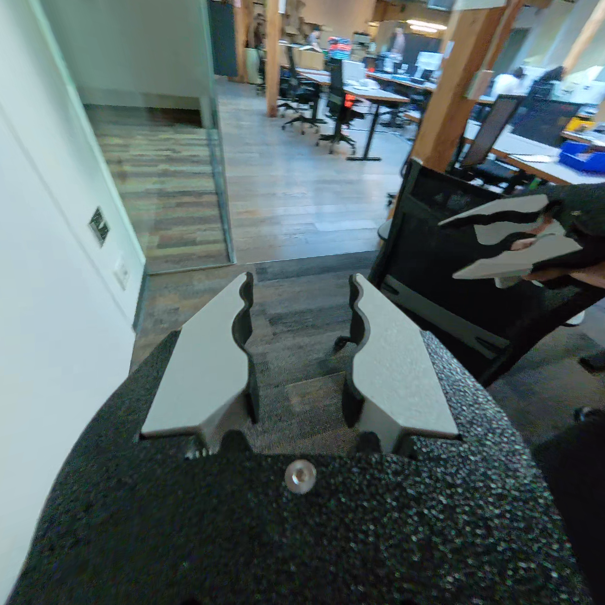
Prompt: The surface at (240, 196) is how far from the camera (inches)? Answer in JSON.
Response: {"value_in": 102.2}

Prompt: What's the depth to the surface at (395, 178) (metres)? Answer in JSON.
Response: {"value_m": 3.433}

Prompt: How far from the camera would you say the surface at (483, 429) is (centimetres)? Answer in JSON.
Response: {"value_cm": 6.2}

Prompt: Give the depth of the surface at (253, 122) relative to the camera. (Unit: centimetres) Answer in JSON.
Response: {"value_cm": 481.5}

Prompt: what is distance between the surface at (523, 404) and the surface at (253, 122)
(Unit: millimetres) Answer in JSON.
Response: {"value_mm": 5665}

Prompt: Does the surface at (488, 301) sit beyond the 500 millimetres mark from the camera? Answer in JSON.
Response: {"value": true}

